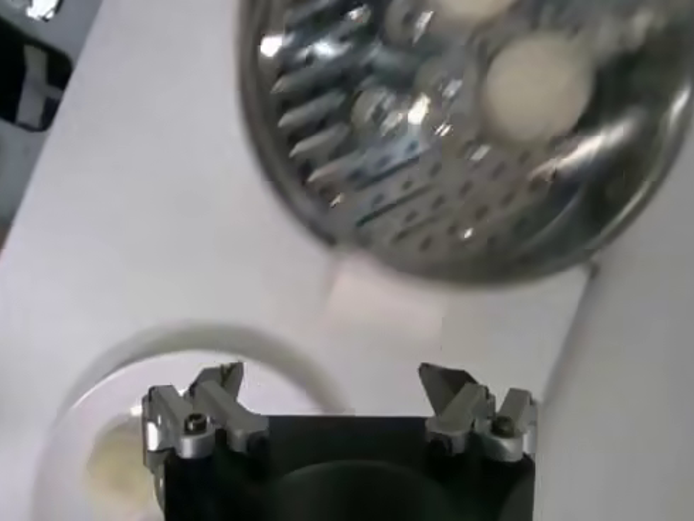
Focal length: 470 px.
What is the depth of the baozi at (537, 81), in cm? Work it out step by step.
Actual size ≈ 7.3 cm
Edge pixels: (523, 39), (555, 134)
Apparent size = √((555 - 523)² + (134 - 39)²) = 100 px
Distance = focal length · actual size / apparent size = 470 · 7.3 / 100 = 34.3 cm
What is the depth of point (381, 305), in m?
0.50
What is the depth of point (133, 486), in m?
0.43
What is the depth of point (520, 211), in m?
0.35
